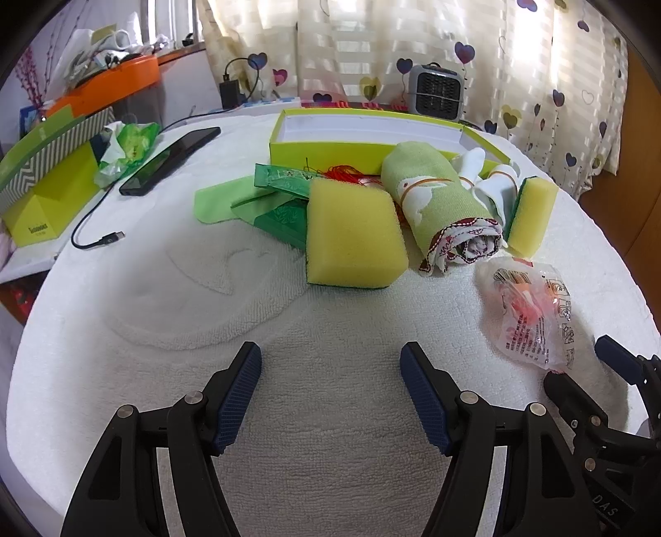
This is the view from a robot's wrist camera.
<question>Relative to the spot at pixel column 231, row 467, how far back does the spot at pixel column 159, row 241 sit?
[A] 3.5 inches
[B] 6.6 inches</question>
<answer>A</answer>
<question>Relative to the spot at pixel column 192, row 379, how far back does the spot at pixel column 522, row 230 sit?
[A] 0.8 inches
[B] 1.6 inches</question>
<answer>B</answer>
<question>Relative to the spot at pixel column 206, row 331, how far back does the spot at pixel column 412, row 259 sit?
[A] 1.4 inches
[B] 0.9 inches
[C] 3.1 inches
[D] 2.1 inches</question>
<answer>A</answer>
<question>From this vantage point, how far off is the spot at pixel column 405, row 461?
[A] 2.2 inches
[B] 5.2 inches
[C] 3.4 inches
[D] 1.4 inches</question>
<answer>C</answer>
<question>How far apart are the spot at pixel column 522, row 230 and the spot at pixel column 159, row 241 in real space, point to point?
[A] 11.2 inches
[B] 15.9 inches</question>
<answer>A</answer>
